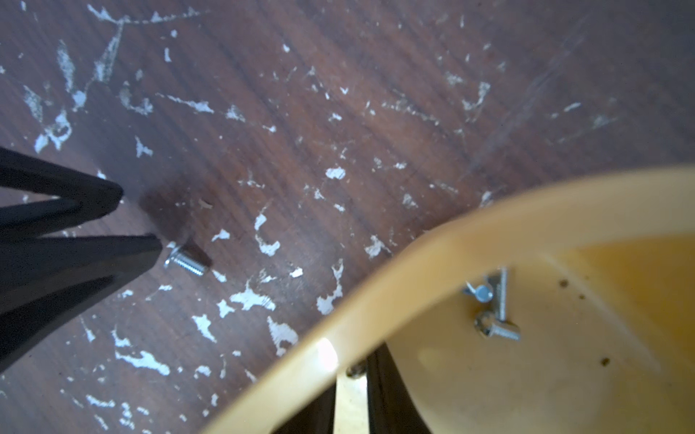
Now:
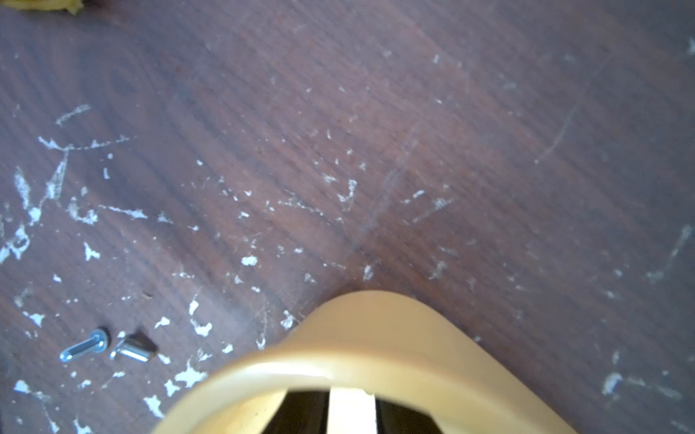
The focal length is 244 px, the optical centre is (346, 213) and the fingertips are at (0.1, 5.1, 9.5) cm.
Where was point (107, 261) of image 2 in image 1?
[161, 160]
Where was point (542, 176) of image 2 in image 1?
out of view
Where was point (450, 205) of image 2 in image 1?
[613, 125]
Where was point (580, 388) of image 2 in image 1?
out of view
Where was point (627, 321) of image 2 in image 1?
out of view
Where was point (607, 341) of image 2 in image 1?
out of view
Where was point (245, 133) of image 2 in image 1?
[350, 13]
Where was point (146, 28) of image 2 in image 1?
out of view
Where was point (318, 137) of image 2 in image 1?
[447, 24]
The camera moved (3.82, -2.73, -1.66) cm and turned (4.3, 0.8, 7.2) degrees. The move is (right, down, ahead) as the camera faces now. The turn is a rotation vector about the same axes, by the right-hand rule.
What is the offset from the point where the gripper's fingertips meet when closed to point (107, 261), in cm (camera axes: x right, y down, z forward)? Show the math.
Same point in image 1: (161, 160)
Lens distortion: small, but non-square pixels can throw off triangulation
Estimated depth ≈ 12.9 cm
Right of the camera ≈ -12.7 cm
Down from the camera ≈ 2.4 cm
Offset = (right, down, depth) − fingertips = (-12.7, 2.4, 12.9) − (0.1, 5.1, 9.5) = (-12.8, -2.7, 3.4) cm
Between the fingers? no
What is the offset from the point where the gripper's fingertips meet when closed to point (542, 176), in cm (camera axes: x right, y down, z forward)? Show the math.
Same point in image 1: out of view, so can't triangulate
Estimated depth ≈ 8.9 cm
Right of the camera = (x − centre x) × depth / focal length = (542 − 346) × 8.9 / 244 = 7.1 cm
Down from the camera = (y − centre y) × depth / focal length = (176 − 213) × 8.9 / 244 = -1.3 cm
Offset = (right, down, depth) − fingertips = (7.1, -1.3, 8.9) − (0.1, 5.1, 9.5) = (7.0, -6.4, -0.6) cm
Between the fingers? no
